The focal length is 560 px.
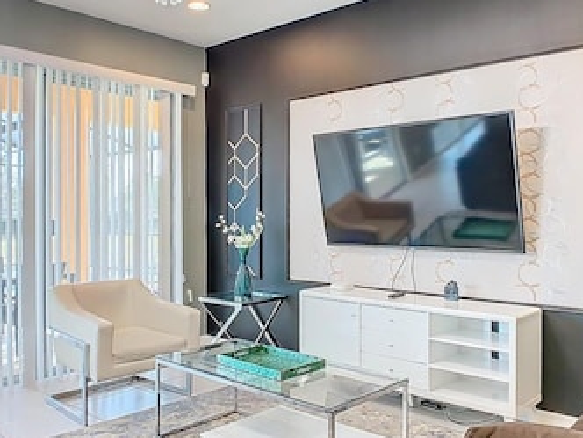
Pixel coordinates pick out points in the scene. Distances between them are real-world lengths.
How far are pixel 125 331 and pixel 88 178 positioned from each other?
131 centimetres

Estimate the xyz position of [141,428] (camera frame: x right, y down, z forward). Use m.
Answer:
(-0.87, 1.20, 3.18)

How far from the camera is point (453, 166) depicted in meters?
3.58

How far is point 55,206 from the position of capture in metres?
4.19

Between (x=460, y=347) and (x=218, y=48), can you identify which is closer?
(x=460, y=347)

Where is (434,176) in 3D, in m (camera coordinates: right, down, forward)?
(0.92, -0.27, 3.68)

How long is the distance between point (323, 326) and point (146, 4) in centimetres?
270

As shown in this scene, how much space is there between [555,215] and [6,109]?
12.2ft

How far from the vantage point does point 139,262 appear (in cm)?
475

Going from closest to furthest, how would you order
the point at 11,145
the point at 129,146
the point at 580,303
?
1. the point at 580,303
2. the point at 11,145
3. the point at 129,146

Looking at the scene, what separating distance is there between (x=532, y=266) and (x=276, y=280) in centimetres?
211

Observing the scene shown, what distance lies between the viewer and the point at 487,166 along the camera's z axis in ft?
11.3

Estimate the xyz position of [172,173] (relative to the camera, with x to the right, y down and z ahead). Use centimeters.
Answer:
(-108, -41, 506)

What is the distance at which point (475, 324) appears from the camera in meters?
3.64

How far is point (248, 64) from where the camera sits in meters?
5.03

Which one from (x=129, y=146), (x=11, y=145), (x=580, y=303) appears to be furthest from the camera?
(x=129, y=146)

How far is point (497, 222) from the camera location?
347cm

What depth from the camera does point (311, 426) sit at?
9.35 ft

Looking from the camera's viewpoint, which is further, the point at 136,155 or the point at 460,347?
the point at 136,155

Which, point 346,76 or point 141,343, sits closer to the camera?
point 141,343

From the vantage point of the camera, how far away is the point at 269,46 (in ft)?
15.9

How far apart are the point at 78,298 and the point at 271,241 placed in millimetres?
1733

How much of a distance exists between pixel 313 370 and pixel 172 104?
3098 millimetres
